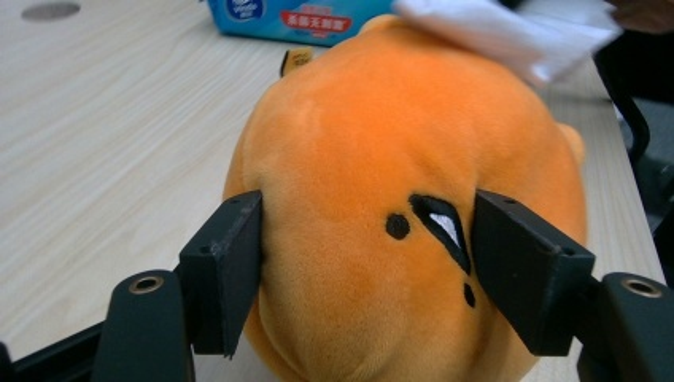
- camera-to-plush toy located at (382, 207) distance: 3.0in.
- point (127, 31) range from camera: 12.5in.
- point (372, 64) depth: 3.8in.
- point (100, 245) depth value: 6.6in.
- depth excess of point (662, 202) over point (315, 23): 32.6in.
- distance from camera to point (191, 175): 7.9in.
